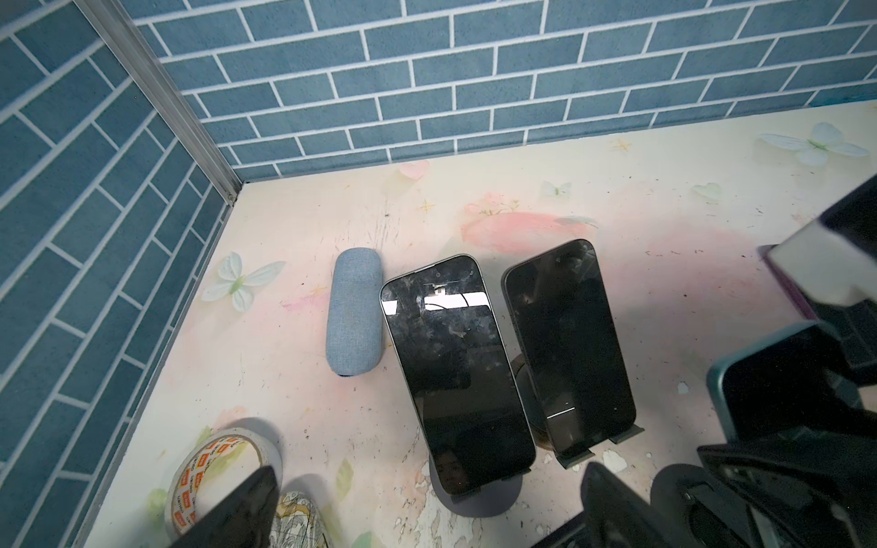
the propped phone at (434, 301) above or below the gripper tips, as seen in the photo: above
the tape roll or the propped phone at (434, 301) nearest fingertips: propped phone
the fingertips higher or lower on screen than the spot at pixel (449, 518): higher
